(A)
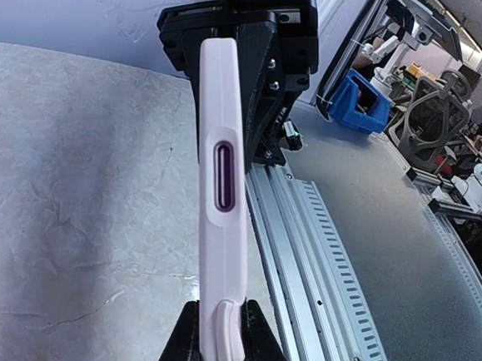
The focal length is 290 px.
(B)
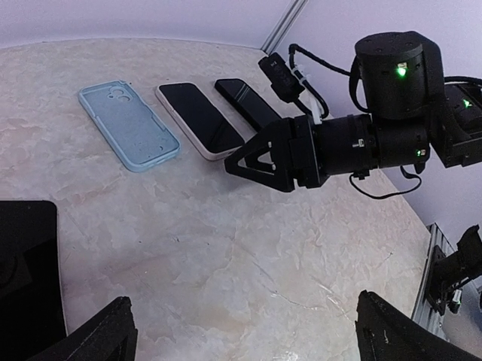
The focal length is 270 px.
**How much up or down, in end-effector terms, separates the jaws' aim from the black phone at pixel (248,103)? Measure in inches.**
up 0.4in

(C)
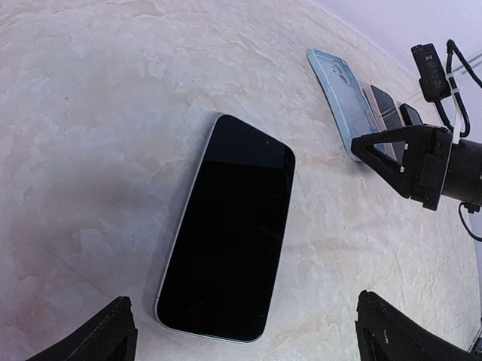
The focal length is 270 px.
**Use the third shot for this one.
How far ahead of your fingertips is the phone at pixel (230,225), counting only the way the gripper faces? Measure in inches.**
~2.8in

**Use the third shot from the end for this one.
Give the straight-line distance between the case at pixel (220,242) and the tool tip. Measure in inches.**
~1.6in

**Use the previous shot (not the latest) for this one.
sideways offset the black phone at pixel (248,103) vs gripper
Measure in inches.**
right 0.5in

